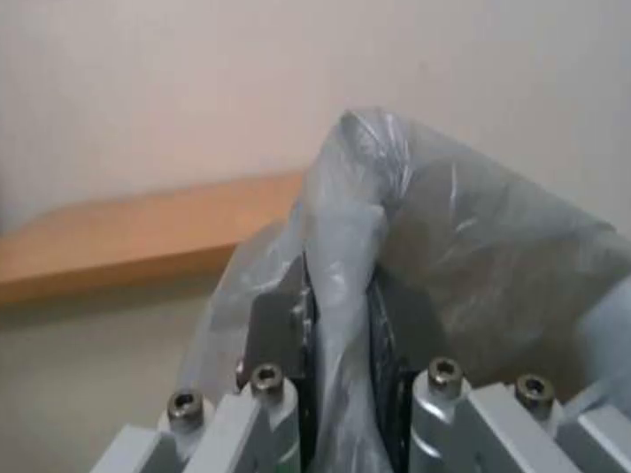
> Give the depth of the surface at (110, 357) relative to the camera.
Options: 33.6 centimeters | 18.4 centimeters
33.6 centimeters
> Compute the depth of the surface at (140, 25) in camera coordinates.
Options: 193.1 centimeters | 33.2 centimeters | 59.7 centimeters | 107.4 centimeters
59.7 centimeters
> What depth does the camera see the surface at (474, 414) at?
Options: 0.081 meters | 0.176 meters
0.081 meters
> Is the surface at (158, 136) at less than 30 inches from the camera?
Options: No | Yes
Yes
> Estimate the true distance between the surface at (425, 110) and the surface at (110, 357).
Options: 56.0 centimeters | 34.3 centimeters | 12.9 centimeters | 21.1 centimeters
56.0 centimeters
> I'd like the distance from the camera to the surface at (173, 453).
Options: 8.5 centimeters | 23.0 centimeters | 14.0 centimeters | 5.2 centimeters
8.5 centimeters
